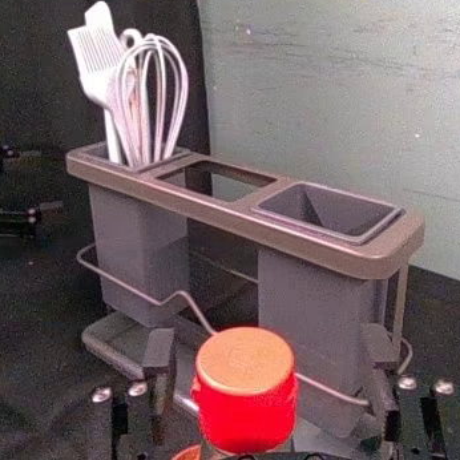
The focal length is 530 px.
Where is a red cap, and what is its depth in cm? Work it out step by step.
Location: (245, 380)
Edge pixels: (192, 390), (297, 390)
Apparent size = 297 − 192 = 105 px
Physical size ≈ 3.0 cm
Distance from the camera = focal length × physical size / apparent size = 530 × 3.0 / 105 = 15.1 cm
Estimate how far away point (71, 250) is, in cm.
54.2
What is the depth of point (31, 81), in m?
0.84
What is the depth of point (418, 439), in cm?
11.5
